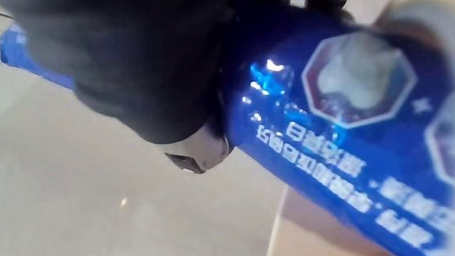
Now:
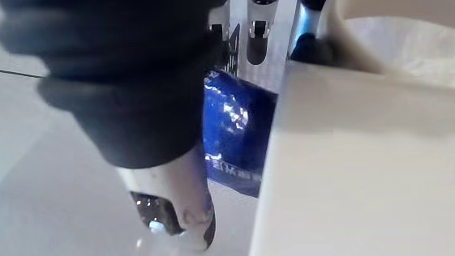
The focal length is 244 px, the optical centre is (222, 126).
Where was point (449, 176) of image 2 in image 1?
out of view
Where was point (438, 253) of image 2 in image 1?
out of view
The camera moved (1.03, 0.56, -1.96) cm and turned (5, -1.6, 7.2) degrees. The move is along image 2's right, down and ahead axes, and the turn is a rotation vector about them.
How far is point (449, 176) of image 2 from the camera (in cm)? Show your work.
In image 1: out of view, so can't triangulate
Depth ≈ 6.0 cm
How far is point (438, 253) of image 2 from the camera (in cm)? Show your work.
In image 1: out of view, so can't triangulate
Depth ≈ 5.4 cm
